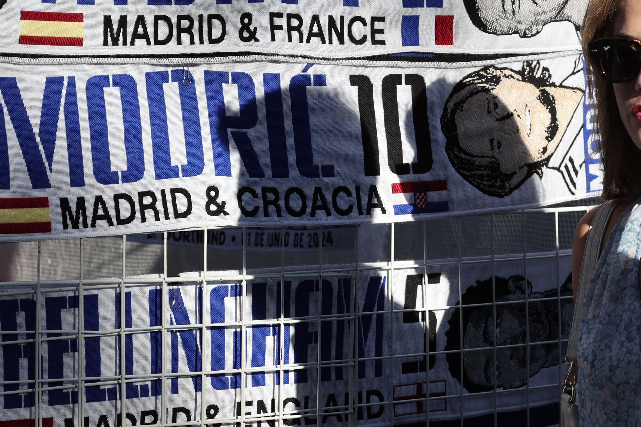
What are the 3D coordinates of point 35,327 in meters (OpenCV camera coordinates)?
(-0.52, 0.21, 1.95)

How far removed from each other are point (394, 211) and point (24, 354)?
830mm

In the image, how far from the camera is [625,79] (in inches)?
74.7

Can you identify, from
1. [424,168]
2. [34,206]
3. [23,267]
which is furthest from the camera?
[23,267]

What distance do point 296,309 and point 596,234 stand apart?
622 mm

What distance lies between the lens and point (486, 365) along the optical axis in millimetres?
2408

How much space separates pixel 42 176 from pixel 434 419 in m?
0.97

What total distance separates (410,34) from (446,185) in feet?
1.10

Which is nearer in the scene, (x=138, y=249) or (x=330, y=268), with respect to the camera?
(x=330, y=268)

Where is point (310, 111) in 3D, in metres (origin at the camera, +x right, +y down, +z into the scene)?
(-0.02, -0.21, 2.24)

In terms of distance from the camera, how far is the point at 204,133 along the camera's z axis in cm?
214

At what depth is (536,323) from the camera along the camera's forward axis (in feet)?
8.13

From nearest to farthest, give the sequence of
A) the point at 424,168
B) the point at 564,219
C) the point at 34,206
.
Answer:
the point at 34,206 < the point at 424,168 < the point at 564,219

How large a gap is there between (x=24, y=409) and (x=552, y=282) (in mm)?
1206

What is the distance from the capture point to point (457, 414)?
2.37 metres

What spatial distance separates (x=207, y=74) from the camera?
7.04 feet

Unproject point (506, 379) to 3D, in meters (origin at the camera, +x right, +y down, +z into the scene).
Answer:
(0.40, 0.36, 2.44)

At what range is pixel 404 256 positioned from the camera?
134 inches

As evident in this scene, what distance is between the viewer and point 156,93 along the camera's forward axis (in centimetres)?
209

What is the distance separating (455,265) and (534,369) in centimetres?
32

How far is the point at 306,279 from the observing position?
2216 mm

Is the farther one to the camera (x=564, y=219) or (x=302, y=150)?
(x=564, y=219)
